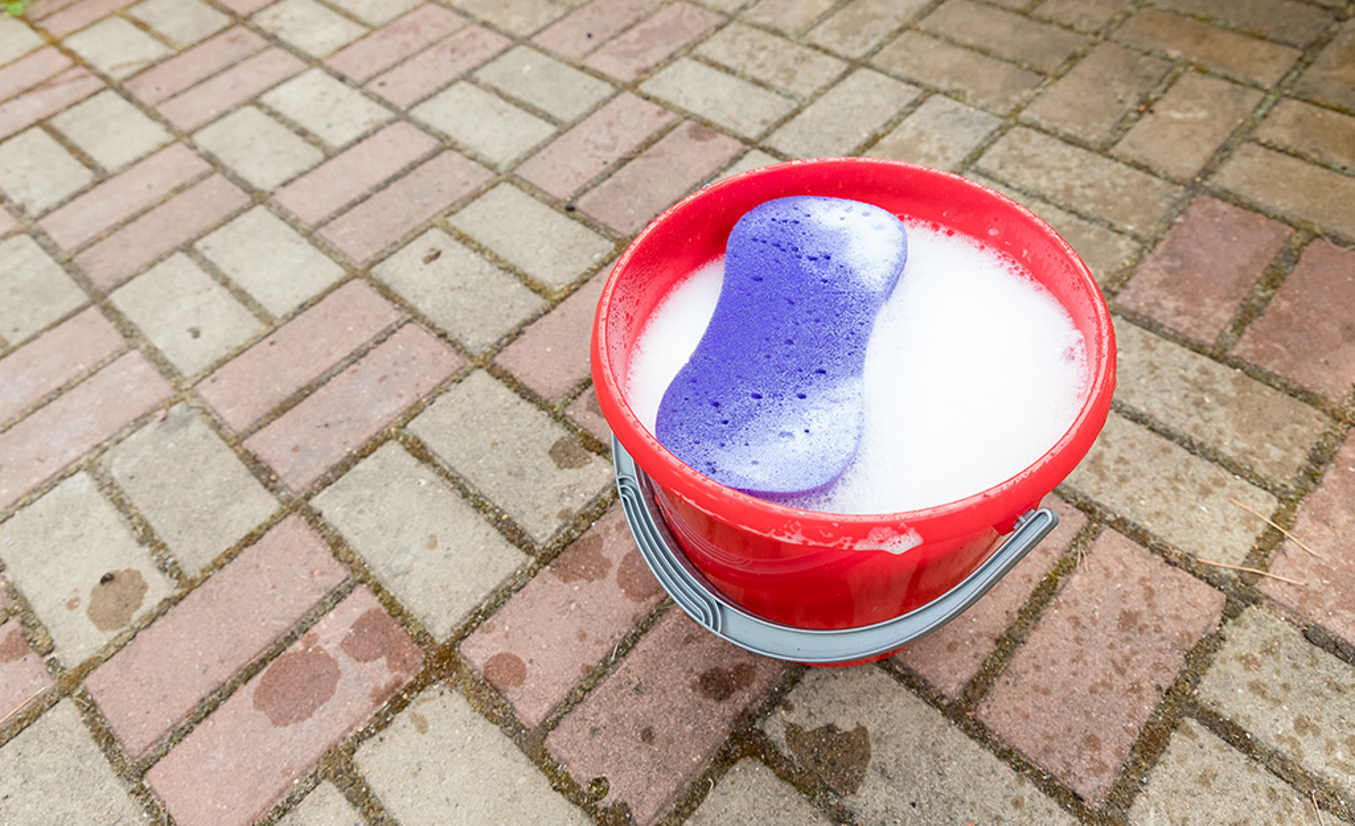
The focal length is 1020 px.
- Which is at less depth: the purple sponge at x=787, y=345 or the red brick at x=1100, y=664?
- the purple sponge
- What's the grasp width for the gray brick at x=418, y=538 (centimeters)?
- around 8.6 cm
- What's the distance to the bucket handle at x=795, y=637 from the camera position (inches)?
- around 23.9 in
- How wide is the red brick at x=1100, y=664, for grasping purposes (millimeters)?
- around 94 mm
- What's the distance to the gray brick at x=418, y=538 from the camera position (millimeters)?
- around 758 mm
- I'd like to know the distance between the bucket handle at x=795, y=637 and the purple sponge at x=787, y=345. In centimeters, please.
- around 18.2 cm
